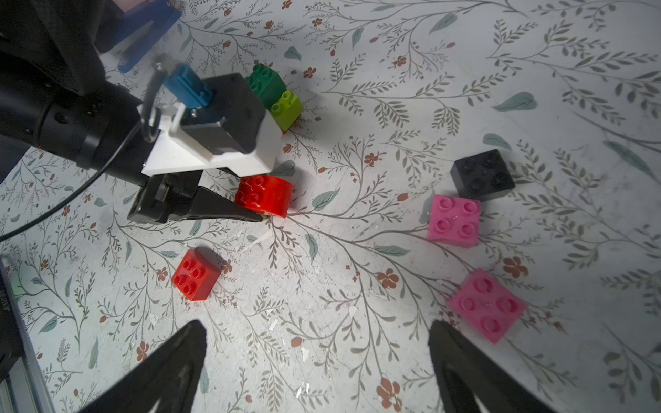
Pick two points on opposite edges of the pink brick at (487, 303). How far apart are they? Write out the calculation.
Real size ≈ 3.1 cm
Edge pixels: (471, 324), (502, 286)
Apparent size = √((502 - 471)² + (324 - 286)²) = 49 px
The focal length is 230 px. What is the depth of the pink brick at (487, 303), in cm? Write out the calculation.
Distance = focal length · real size / apparent size = 230 · 3.1 / 49 = 14.6 cm
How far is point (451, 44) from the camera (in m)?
0.241
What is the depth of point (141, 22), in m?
0.410
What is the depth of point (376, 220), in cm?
21.1
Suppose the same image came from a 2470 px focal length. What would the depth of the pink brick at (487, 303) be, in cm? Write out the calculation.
Distance = focal length · real size / apparent size = 2470 · 3.1 / 49 = 156.3 cm
